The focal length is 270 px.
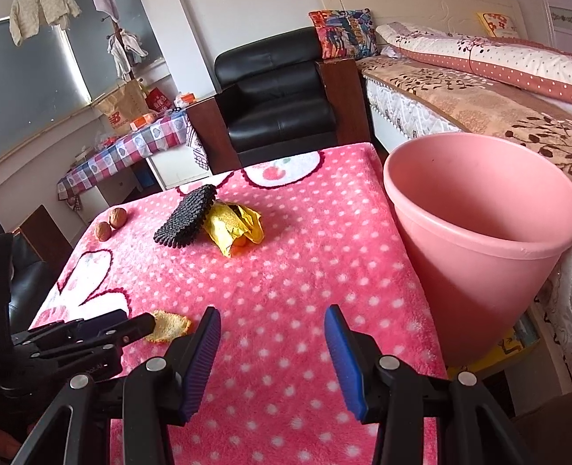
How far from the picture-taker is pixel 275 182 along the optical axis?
1.182 ft

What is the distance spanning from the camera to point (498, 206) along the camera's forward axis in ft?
0.953

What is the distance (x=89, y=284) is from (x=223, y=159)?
48.85 inches

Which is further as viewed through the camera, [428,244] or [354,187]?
[354,187]

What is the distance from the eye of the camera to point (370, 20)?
4.218 feet

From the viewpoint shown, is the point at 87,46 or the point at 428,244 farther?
the point at 87,46

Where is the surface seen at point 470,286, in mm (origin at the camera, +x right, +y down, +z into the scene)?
(153, 43, 183)

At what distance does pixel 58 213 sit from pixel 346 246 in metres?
2.217

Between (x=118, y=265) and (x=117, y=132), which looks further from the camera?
(x=117, y=132)

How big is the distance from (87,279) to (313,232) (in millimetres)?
332

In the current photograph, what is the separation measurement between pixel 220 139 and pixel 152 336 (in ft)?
4.358

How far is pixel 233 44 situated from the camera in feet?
5.272

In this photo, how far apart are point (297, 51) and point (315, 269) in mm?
1722

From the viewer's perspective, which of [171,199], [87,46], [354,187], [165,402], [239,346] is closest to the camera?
[165,402]

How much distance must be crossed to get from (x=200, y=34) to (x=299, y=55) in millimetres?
801

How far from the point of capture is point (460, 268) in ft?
0.588

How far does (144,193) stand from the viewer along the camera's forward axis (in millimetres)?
2034

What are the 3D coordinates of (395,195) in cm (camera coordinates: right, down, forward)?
(9.2, -3.2, 21.4)

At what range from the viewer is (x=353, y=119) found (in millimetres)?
1272

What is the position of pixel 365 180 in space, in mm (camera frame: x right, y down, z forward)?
(89, -59, 294)

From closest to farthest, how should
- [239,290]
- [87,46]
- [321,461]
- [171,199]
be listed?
[321,461] → [239,290] → [171,199] → [87,46]

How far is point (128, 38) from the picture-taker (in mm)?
1342

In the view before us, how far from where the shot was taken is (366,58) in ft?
4.498
